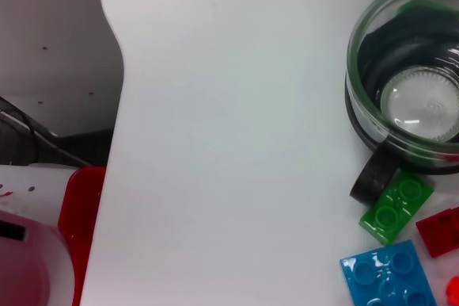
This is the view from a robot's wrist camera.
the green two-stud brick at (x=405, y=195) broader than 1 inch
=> no
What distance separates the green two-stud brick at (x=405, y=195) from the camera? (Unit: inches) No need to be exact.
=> 8 inches
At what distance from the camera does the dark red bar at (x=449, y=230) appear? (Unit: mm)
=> 202 millimetres
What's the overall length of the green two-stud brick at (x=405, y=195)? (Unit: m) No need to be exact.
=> 0.03 metres
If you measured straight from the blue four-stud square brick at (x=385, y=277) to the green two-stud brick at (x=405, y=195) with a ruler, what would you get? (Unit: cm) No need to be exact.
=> 4 centimetres
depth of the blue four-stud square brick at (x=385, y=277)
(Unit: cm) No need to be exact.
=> 20 centimetres
